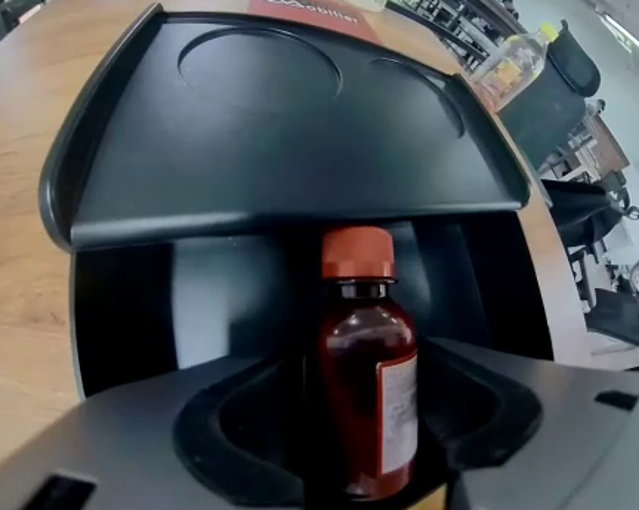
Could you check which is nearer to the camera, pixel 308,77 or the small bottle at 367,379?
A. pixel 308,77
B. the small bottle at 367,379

B. the small bottle at 367,379

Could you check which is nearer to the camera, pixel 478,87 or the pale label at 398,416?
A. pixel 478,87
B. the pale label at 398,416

B. the pale label at 398,416

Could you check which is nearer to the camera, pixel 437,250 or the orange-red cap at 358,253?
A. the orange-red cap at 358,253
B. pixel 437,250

A. the orange-red cap at 358,253

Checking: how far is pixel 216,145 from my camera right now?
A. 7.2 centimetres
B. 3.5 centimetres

A. 7.2 centimetres

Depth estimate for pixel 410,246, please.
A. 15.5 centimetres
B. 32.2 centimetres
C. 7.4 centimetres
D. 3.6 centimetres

A. 15.5 centimetres

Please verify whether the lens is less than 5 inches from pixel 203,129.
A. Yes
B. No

A. Yes

